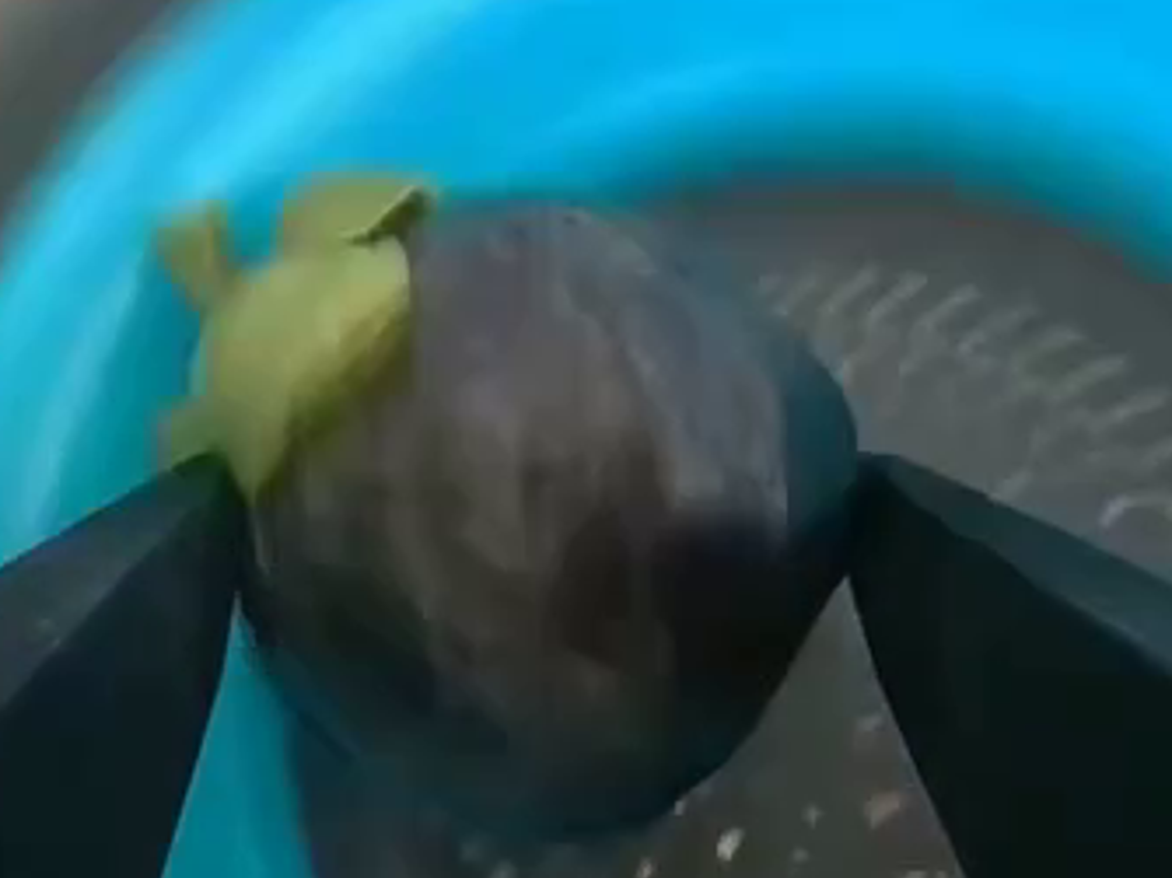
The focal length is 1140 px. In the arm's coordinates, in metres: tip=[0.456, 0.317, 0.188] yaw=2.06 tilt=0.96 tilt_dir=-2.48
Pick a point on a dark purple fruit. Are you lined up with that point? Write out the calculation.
Dark purple fruit: pixel (523, 599)
Spot straight below the gripper: (563, 506)
Error right in the picture: about -0.001 m
Error up in the picture: about -0.014 m
Picture right, in the arm's axes = (cos(yaw), sin(yaw)) = (cos(2.06), sin(2.06)) = (-0.470, 0.883)
Picture up, in the arm's axes = (-sin(yaw), cos(yaw)) = (-0.883, -0.470)
Move = error right * picture right + error up * picture up = -0.001 * (-0.470, 0.883) + (-0.014) * (-0.883, -0.470) = (0.013, 0.006) m
New position = tip + move = (0.456, 0.317) + (0.013, 0.006) = (0.469, 0.323) m
Distance to move = sqrt(0.013^2 + 0.006^2) = 0.014 m
Lined up (within 0.02 m)? 0.014 < 0.02, so yes
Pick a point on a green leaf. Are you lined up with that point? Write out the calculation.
Green leaf: pixel (302, 351)
Spot straight below the gripper: (563, 506)
Error right in the picture: about -0.018 m
Error up in the picture: about 0.006 m
Picture right, in the arm's axes = (cos(yaw), sin(yaw)) = (cos(2.06), sin(2.06)) = (-0.470, 0.883)
Picture up, in the arm's axes = (-sin(yaw), cos(yaw)) = (-0.883, -0.470)
Move = error right * picture right + error up * picture up = -0.018 * (-0.470, 0.883) + 0.006 * (-0.883, -0.470) = (0.003, -0.019) m
New position = tip + move = (0.456, 0.317) + (0.003, -0.019) = (0.459, 0.298) m
Distance to move = sqrt(0.003^2 + (-0.019)^2) = 0.019 m
Lined up (within 0.02 m)? 0.019 < 0.02, so yes
